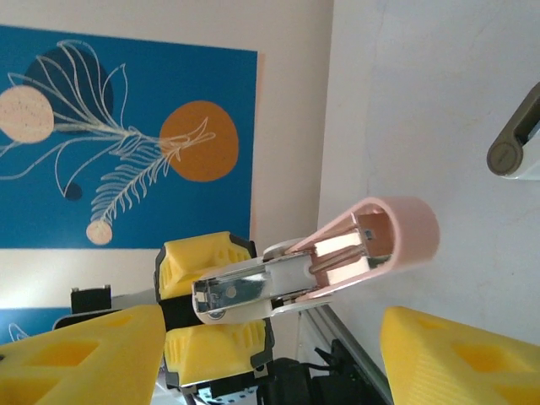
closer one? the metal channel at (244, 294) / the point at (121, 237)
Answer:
metal channel at (244, 294)
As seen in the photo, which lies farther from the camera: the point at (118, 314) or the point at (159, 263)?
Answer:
point at (159, 263)
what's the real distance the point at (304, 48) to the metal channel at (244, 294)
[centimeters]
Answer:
67.6
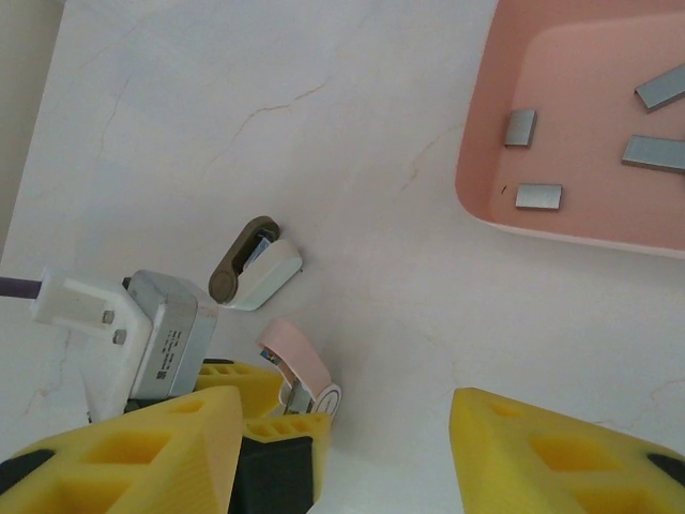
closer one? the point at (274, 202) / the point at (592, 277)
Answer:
point at (592, 277)
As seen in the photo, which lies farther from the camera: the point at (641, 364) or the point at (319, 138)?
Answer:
point at (319, 138)
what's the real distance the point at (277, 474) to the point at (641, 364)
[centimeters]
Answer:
16.3
